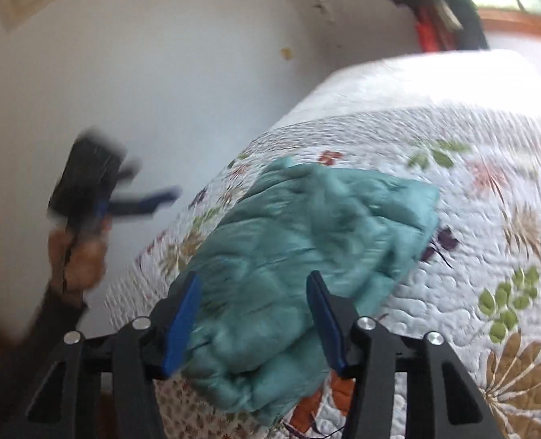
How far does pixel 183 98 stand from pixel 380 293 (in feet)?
3.802

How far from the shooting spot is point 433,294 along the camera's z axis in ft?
0.682

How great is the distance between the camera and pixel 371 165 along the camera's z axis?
42.0 cm

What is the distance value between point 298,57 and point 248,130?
0.682m

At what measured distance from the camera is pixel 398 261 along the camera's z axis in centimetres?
21.1

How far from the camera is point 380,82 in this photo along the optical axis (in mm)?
710

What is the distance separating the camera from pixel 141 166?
0.978 metres

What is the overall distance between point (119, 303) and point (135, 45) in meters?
1.070

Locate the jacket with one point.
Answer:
(306,251)

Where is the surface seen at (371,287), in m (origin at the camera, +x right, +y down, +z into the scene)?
(0.093, 0.062, 0.206)

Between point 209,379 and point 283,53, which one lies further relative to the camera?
point 283,53

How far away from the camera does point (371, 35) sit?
1286 mm

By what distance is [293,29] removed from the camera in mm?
1312

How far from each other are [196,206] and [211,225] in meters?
0.155

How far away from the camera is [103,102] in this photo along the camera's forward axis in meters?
0.785

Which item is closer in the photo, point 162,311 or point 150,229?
point 162,311

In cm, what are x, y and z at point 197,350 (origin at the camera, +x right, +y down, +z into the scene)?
(-5.6, 10.3, 16.8)

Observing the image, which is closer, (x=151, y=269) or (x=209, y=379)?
(x=209, y=379)
